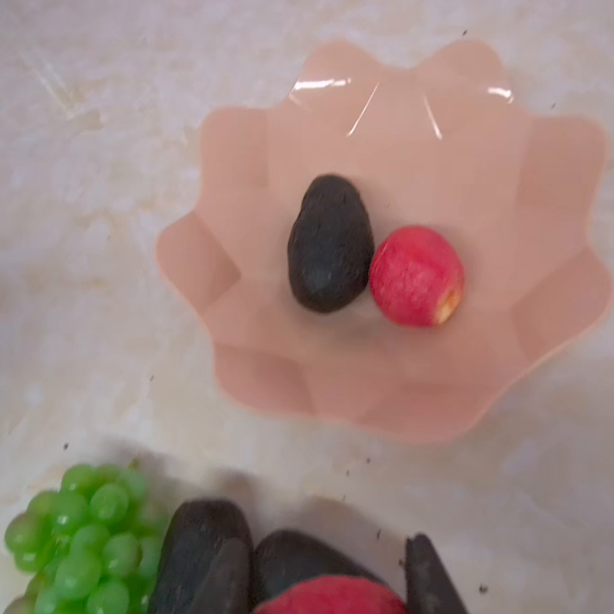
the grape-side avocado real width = 4.9 cm
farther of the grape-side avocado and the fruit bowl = the fruit bowl
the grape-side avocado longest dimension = 8.1 cm
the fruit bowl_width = 23.5 cm
